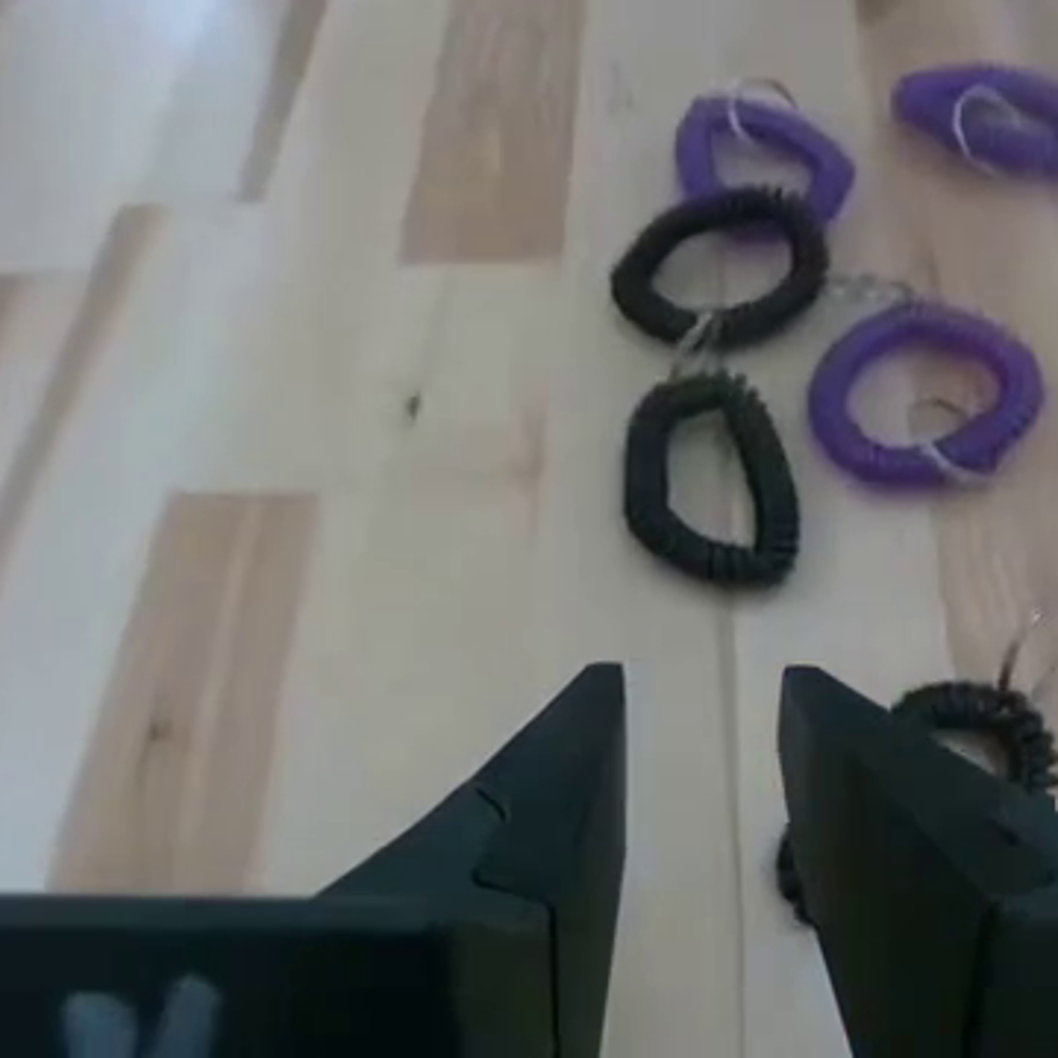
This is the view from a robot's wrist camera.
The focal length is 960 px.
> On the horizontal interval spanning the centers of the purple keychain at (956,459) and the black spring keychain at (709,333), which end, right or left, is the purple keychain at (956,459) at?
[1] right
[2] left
[1]
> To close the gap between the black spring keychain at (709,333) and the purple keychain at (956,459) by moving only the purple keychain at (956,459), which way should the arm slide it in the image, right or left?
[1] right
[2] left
[2]
